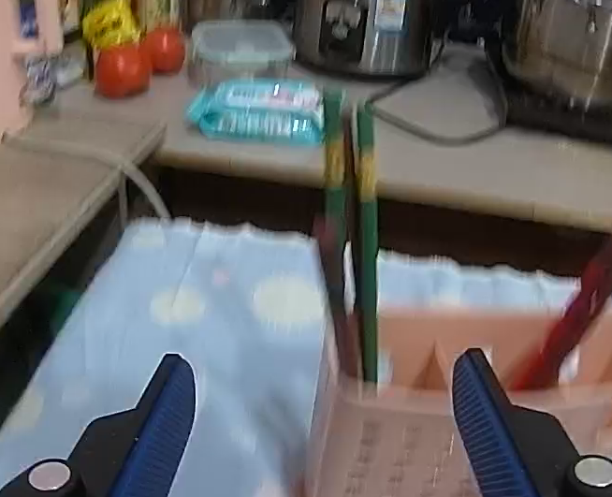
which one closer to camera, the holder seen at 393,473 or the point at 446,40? The holder seen at 393,473.
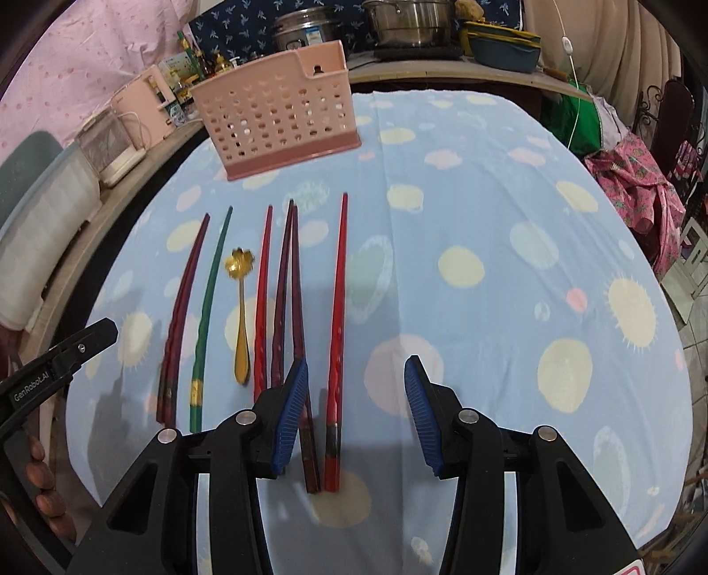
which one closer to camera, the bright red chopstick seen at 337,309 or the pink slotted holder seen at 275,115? The bright red chopstick.
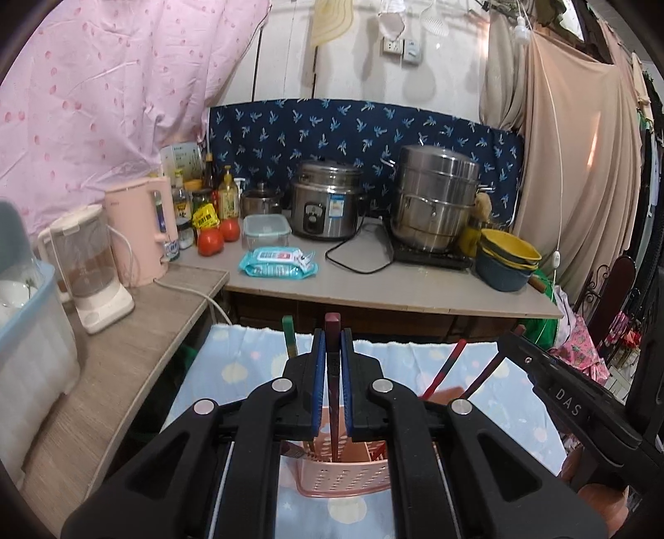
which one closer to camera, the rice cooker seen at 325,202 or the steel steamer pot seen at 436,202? The steel steamer pot.
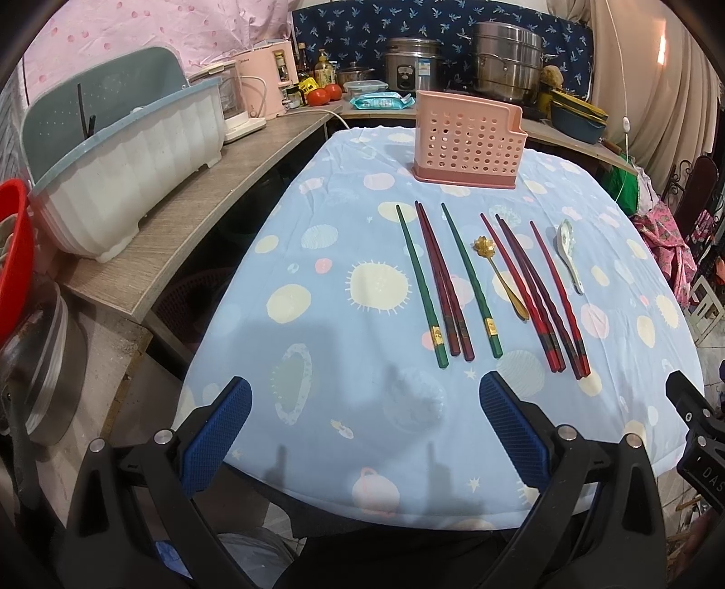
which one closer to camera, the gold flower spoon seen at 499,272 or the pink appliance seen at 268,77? The gold flower spoon.
